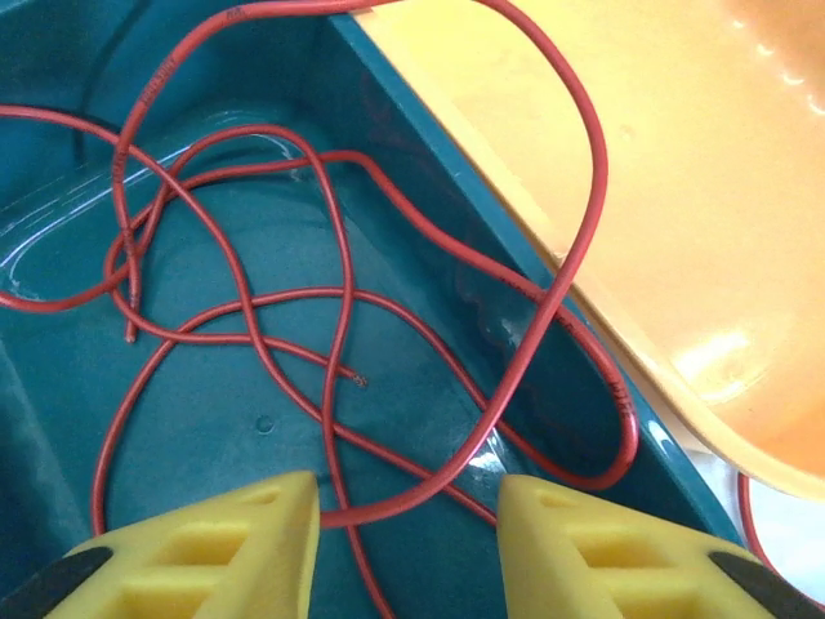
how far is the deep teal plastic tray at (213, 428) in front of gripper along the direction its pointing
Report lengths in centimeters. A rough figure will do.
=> 6
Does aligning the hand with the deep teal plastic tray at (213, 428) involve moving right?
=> nope
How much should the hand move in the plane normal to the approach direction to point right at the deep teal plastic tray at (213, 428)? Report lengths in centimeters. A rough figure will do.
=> 6 to the left and 3 down
